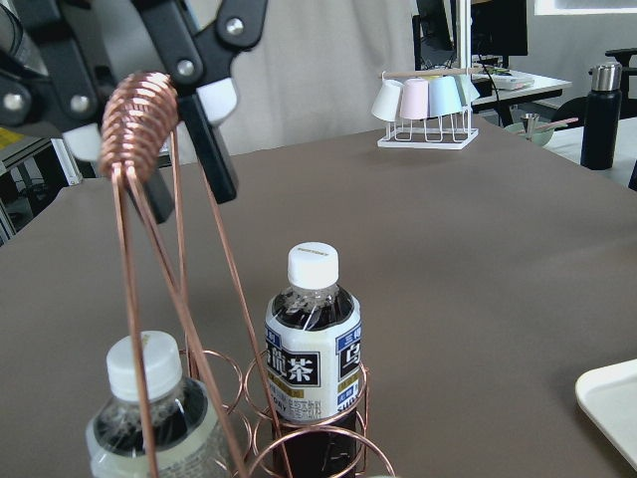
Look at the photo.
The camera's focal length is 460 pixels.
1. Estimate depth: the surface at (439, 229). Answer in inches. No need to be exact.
Approximately 30 inches
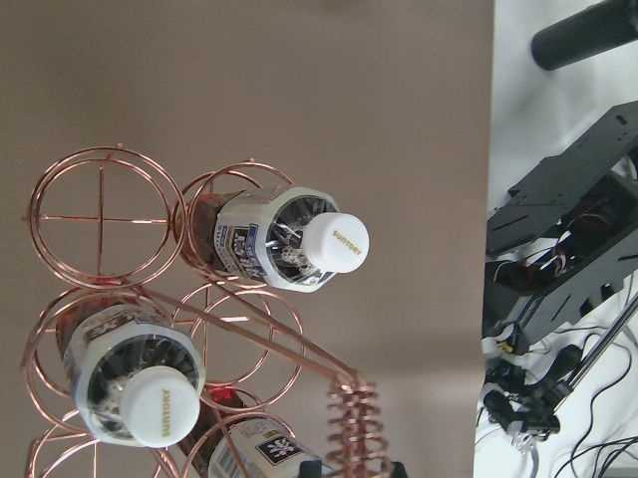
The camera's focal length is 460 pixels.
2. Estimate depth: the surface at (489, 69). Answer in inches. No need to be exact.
Approximately 27 inches
